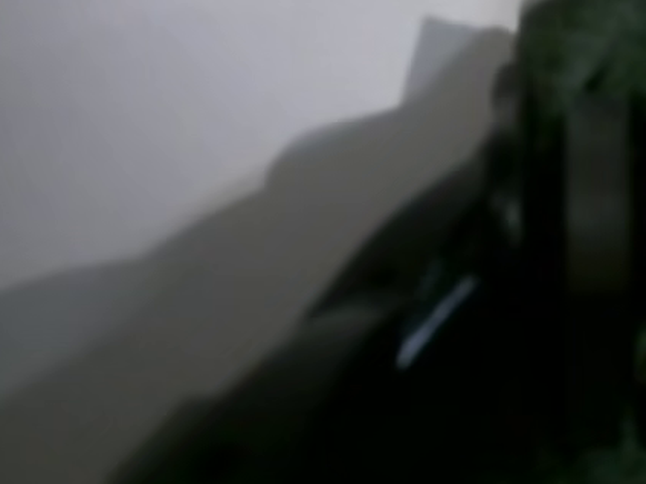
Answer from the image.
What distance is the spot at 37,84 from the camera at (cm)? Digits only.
10.8
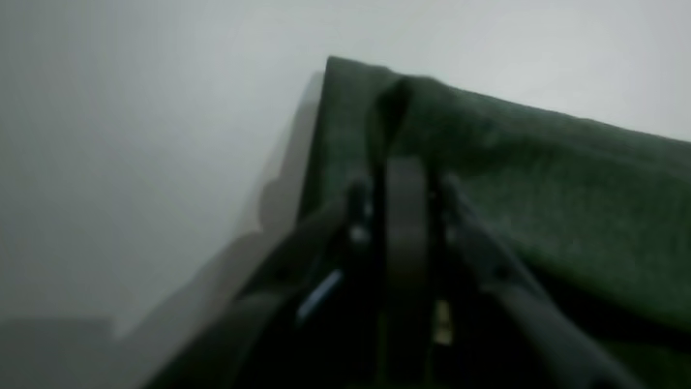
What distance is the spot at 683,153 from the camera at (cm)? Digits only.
17.9
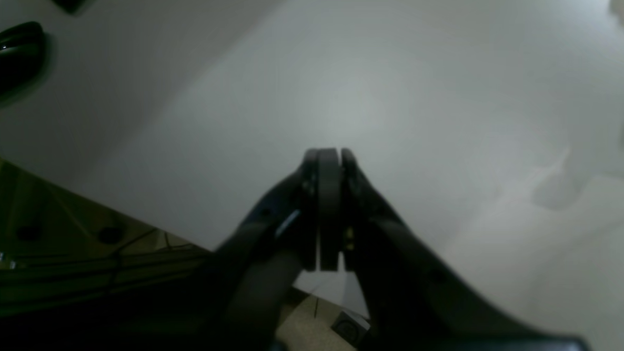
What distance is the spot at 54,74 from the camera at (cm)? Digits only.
28.9
